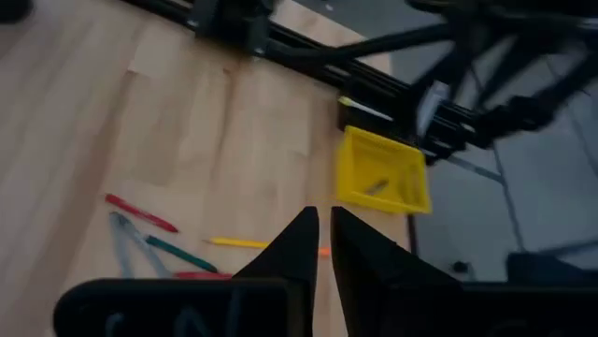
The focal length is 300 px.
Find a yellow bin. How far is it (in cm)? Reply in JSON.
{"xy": [380, 165], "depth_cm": 54.0}
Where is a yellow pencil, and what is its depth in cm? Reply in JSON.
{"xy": [225, 241], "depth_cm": 36.7}
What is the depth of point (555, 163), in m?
2.753
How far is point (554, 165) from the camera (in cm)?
272.6
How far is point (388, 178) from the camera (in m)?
0.540
